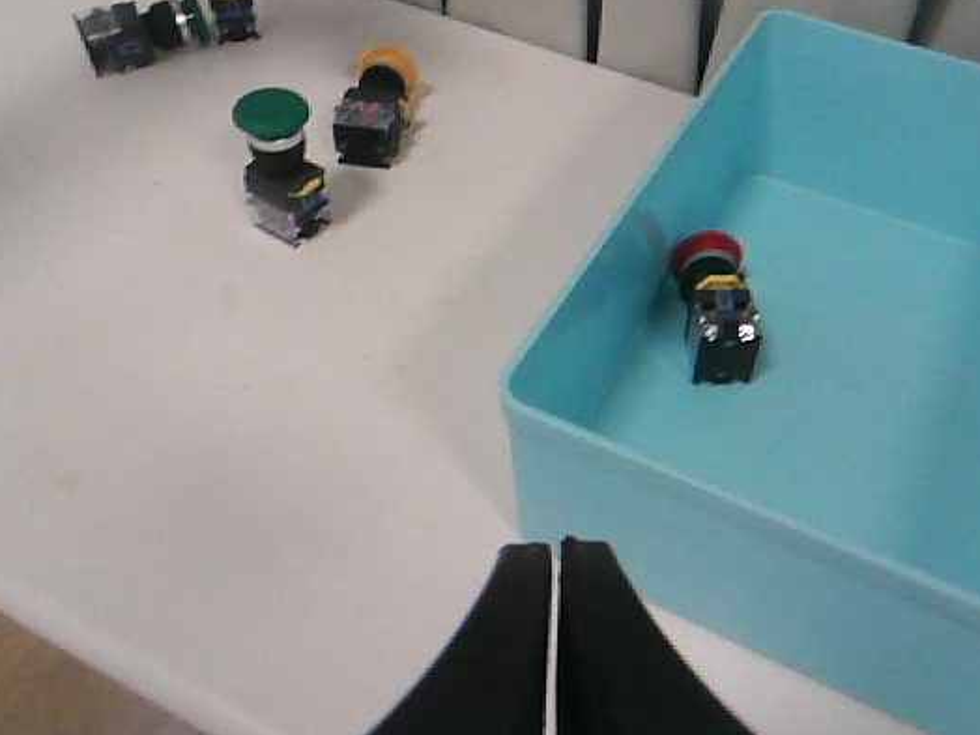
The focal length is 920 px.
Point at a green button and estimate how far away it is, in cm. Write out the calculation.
Location: (272, 115)
Opposite edges: (232, 114), (307, 114)
Span in pixels = 307 - 232 = 75 px
True span ≈ 3.8 cm
Distance = focal length · true span / span in pixels = 920 · 3.8 / 75 = 46.6 cm
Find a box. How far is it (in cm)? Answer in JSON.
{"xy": [913, 513], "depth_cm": 43.4}
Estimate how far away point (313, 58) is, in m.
0.645
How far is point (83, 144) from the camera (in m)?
0.568
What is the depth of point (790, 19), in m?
0.507
